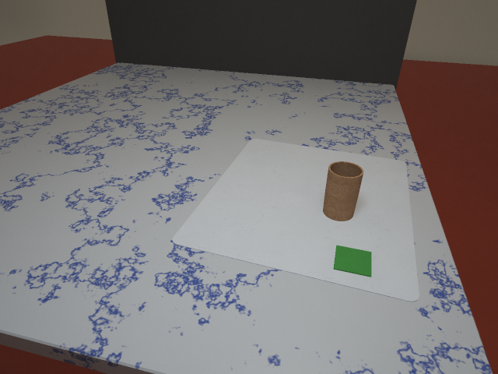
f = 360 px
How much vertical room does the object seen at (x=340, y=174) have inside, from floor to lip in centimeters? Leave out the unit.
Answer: 8
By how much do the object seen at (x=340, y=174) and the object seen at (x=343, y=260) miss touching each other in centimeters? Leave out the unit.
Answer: 6
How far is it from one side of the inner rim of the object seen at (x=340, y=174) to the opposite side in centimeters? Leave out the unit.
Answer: 5
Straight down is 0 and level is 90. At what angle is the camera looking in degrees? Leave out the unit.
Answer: 58
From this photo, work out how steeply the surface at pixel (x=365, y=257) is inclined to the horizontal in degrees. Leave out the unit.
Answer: 0
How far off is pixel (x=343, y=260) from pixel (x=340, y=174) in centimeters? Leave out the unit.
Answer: 15
